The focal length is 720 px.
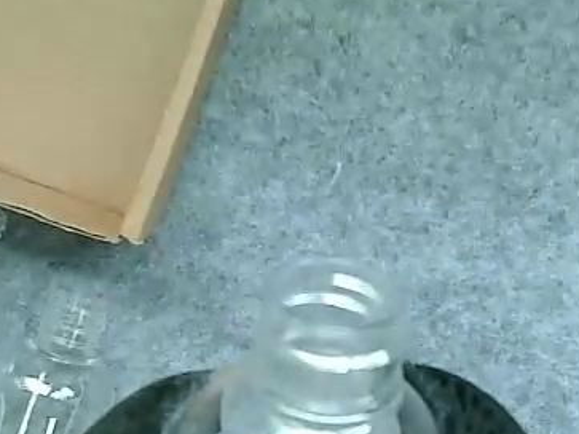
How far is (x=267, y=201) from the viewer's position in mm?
251

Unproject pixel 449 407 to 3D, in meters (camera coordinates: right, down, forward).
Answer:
(0.024, 0.029, 0.107)

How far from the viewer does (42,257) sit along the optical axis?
0.833 ft

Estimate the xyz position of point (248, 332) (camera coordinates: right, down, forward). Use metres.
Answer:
(-0.015, 0.041, 0.254)

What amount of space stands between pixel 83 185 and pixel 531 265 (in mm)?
158

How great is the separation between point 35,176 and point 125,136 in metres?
0.033

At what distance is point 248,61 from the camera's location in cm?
24.9

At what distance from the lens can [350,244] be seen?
25.2 cm

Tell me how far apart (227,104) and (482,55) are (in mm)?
89

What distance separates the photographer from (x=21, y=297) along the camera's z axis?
25.5cm

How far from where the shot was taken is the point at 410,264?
0.825 feet

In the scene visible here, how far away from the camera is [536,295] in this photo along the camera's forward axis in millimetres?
252

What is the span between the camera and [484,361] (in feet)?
0.832

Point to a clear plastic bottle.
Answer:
[324,327]

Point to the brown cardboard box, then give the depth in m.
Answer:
(3,8), 0.248 m

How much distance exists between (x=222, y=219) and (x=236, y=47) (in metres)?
0.059
